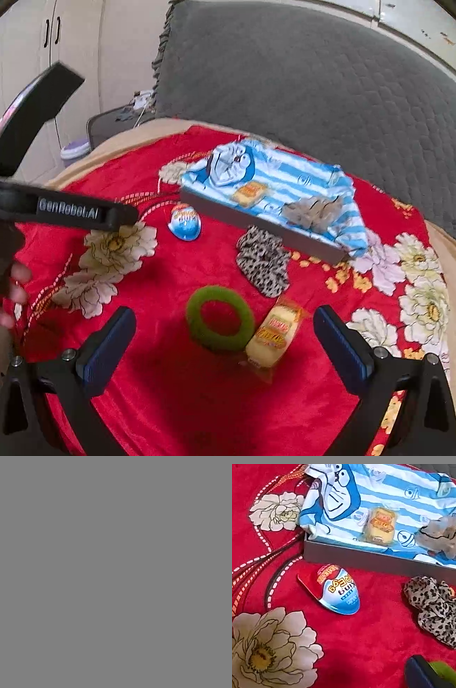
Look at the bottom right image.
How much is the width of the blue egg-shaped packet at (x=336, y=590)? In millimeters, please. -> roughly 65 mm
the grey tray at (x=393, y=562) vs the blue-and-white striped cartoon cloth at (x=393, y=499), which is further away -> the blue-and-white striped cartoon cloth
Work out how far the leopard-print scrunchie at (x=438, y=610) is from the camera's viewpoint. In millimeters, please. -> roughly 233 mm
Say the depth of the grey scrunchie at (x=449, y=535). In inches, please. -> roughly 11.9 in
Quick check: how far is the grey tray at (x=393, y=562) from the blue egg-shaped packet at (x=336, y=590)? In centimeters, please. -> roughly 9.6 cm
